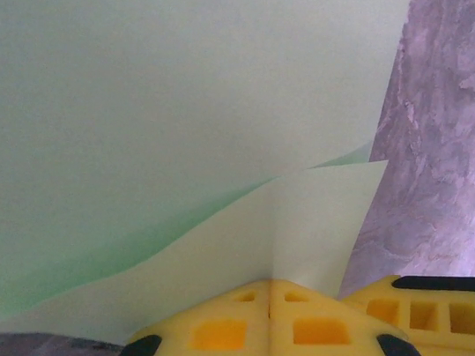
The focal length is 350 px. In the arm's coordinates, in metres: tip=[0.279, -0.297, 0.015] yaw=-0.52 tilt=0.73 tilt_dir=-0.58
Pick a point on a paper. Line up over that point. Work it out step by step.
Paper: pixel (293, 230)
Where the gripper would land: (262, 296)
Offset right in the image: about 0.009 m
Offset up in the image: about 0.019 m
Image right, in the arm's axes = (cos(yaw), sin(yaw)) = (cos(-0.52), sin(-0.52)) = (0.868, -0.497)
Image up, in the arm's axes = (-sin(yaw), cos(yaw)) = (0.497, 0.868)
Move = offset right * image right + offset up * image up = 0.009 * (0.868, -0.497) + 0.019 * (0.497, 0.868) = (0.017, 0.012) m
New position = tip + move = (0.279, -0.297) + (0.017, 0.012) = (0.296, -0.285) m
Length of the move = sqrt(0.017^2 + 0.012^2) = 0.021 m
Lined up to begin with (within 0.02 m)? 0.021 >= 0.02, so no
